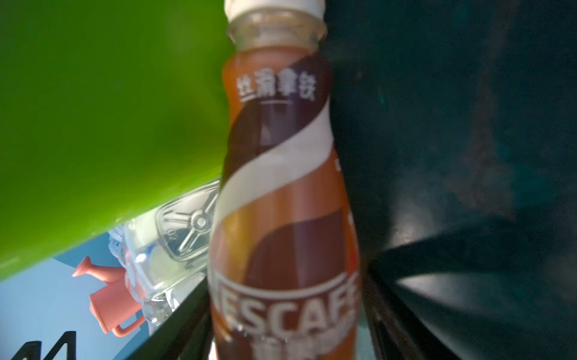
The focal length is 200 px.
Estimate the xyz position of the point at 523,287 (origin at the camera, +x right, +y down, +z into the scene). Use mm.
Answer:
(71, 35, 62)

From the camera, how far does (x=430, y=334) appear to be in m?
0.064

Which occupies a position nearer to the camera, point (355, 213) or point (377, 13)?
point (377, 13)

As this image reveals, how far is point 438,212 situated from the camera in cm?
7.1

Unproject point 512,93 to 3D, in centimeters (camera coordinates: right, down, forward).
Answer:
(5.8, -1.8, 5.2)

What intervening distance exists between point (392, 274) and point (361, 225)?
0.023m

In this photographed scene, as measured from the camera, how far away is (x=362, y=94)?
0.249ft

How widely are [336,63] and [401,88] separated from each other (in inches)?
1.02

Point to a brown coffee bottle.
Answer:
(281, 202)

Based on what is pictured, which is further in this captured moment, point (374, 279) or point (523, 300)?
point (374, 279)

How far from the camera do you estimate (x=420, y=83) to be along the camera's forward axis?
0.211 ft

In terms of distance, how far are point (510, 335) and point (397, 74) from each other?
0.090m

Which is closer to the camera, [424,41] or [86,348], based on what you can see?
[424,41]

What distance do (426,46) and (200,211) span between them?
119 millimetres

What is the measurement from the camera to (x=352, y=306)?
6.5 centimetres

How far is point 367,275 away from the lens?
9.1cm

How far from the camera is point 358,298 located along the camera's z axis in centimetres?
7.0

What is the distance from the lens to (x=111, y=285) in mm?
486
